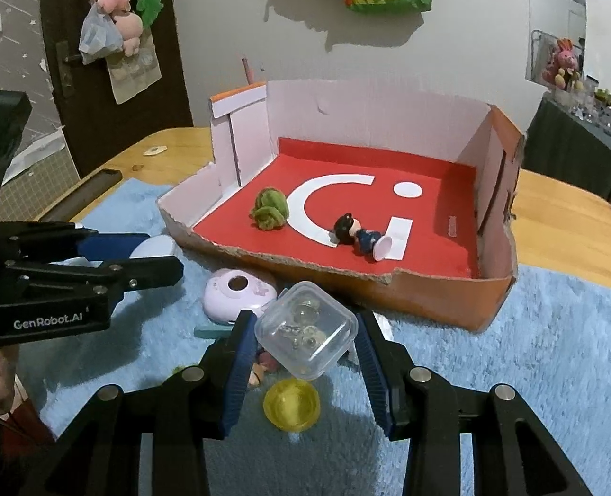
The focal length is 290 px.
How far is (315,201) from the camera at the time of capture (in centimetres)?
29.8

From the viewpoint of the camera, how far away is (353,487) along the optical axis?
0.109 m

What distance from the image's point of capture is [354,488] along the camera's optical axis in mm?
109

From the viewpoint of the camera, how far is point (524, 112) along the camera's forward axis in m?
0.903

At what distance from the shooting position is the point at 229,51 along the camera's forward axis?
1.219 metres

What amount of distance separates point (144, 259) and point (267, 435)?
0.119m

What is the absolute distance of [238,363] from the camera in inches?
3.28

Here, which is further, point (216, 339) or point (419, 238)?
point (419, 238)

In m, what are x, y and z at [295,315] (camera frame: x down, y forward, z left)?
(0.027, 0.115, 0.004)

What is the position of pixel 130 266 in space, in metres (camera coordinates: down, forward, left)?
(0.010, 0.136, 0.094)

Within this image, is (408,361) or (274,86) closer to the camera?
(408,361)

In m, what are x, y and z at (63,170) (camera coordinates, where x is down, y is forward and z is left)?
(-0.305, 0.839, 0.970)

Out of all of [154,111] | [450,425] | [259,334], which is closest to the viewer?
[450,425]

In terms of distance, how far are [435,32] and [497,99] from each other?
387mm

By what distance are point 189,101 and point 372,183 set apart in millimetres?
1628

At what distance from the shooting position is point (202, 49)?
1.250m

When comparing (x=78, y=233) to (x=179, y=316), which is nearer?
(x=78, y=233)

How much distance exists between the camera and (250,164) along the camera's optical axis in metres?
0.348

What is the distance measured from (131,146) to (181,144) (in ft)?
0.522

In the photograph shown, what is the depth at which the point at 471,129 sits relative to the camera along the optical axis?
0.855 feet

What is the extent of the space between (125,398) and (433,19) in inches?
53.33

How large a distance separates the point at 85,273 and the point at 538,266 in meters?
0.342

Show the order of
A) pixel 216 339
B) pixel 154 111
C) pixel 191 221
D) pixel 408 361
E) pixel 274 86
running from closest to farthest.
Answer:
pixel 408 361 < pixel 216 339 < pixel 191 221 < pixel 274 86 < pixel 154 111
